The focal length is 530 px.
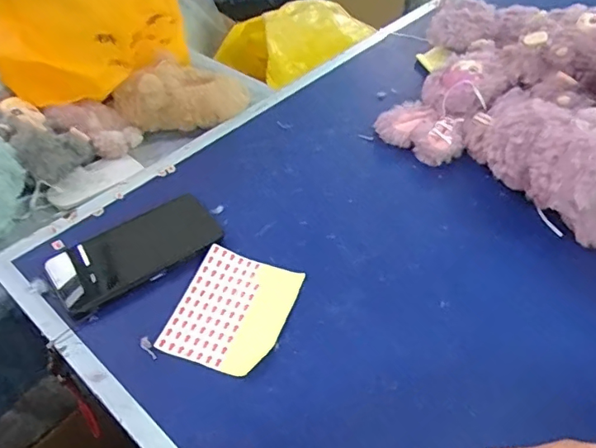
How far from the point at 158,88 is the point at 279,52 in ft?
1.303

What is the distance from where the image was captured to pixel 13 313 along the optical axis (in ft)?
1.697

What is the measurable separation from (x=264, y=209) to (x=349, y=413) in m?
0.239

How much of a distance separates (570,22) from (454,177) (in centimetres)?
23.7

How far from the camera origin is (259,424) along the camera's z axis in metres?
0.414

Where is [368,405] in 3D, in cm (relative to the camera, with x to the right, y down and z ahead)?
(5.8, 14.8, 43.0)

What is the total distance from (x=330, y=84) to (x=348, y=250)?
0.973 feet

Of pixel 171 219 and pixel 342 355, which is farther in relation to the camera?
pixel 171 219

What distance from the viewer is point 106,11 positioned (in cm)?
62.5

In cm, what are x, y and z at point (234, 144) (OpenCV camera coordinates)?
(-7.9, -9.9, 65.6)

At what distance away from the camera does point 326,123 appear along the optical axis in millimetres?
680

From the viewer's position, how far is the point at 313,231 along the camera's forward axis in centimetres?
55.7

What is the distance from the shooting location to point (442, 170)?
2.067 ft

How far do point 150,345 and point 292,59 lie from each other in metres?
0.662

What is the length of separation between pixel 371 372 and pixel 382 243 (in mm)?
147

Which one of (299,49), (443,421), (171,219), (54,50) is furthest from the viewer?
(299,49)

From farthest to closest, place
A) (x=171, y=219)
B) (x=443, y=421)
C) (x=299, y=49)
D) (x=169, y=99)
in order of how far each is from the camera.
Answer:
(x=299, y=49) > (x=169, y=99) > (x=171, y=219) > (x=443, y=421)

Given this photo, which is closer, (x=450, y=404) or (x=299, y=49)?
(x=450, y=404)

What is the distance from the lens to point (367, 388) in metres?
0.440

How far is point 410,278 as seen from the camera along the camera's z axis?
1.705 feet

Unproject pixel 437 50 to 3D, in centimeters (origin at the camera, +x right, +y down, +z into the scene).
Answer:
(20.9, -26.1, 79.0)

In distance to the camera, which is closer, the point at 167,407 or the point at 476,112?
the point at 167,407

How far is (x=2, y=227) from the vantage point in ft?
1.781
